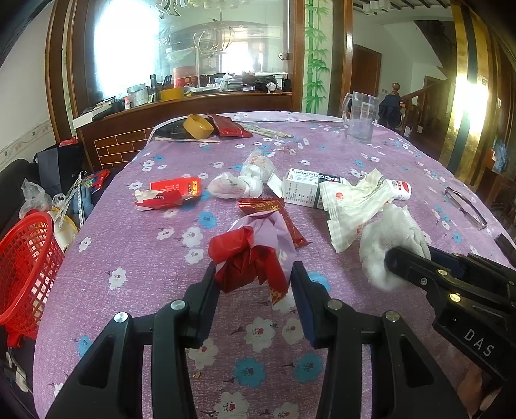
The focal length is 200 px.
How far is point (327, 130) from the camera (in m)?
0.56
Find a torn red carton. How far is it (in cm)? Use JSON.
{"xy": [165, 194], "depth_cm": 21.1}
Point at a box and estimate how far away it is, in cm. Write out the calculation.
Location: (302, 190)
Edge pixels: (311, 207), (317, 172)
Apparent size = √((317 − 311)² + (207 − 172)²) = 36 px
Actual size ≈ 4.6 cm
Depth = focal length × actual size ÷ apparent size = 200 × 4.6 ÷ 36 = 25.6 cm
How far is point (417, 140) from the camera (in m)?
2.25
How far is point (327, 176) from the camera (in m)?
0.24
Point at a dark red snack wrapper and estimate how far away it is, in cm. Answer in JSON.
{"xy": [250, 205], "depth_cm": 20.6}
